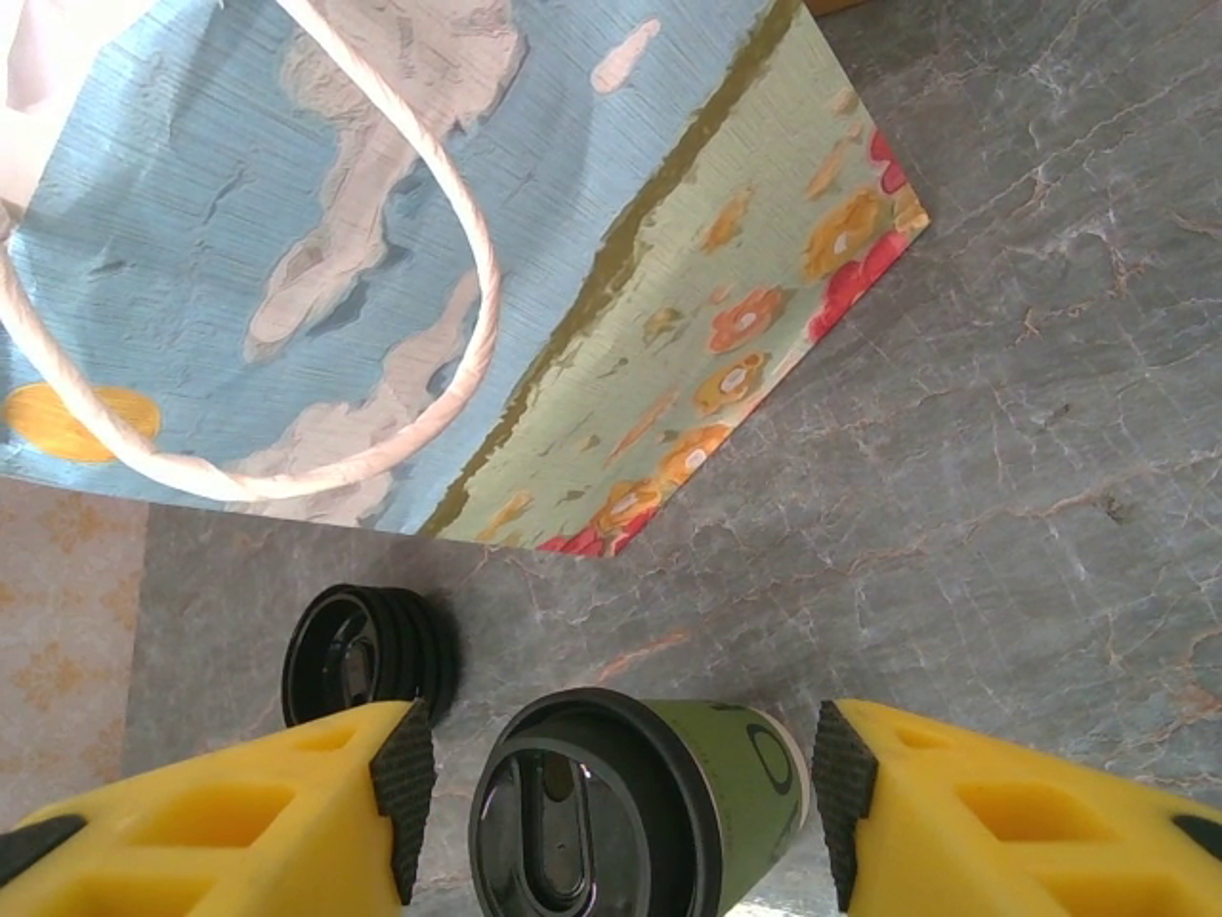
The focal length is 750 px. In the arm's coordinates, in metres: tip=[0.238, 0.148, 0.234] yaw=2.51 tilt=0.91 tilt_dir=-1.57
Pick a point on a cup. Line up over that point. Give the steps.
Cup: pixel (621, 807)
Going straight down, the gripper lands at: (995, 666)
Gap right in the picture ≈ -0.076 m
Gap up in the picture ≈ -0.036 m
Picture right, in the arm's axes = (cos(yaw), sin(yaw)) = (cos(2.51), sin(2.51)) = (-0.807, 0.590)
Picture up, in the arm's axes = (-sin(yaw), cos(yaw)) = (-0.590, -0.807)
Move = gap right × picture right + gap up × picture up = -0.076 × (-0.807, 0.590) + (-0.036) × (-0.590, -0.807) = (0.083, -0.016) m
New position = tip + move = (0.238, 0.148) + (0.083, -0.016) = (0.321, 0.132) m
Length of the move = √(0.083² + (-0.016)²) = 0.085 m
Already lined up (within 0.02 m)? 0.085 ≥ 0.02, so no
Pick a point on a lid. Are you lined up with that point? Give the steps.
Lid: pixel (579, 820)
Going straight down, the gripper lands at: (995, 666)
Gap right in the picture ≈ -0.091 m
Gap up in the picture ≈ -0.040 m
Picture right, in the arm's axes = (cos(yaw), sin(yaw)) = (cos(2.51), sin(2.51)) = (-0.807, 0.590)
Picture up, in the arm's axes = (-sin(yaw), cos(yaw)) = (-0.590, -0.807)
Move = gap right × picture right + gap up × picture up = -0.091 × (-0.807, 0.590) + (-0.040) × (-0.590, -0.807) = (0.097, -0.021) m
New position = tip + move = (0.238, 0.148) + (0.097, -0.021) = (0.335, 0.127) m
Length of the move = √(0.097² + (-0.021)²) = 0.099 m
Lined up (within 0.02 m)? 0.099 ≥ 0.02, so no
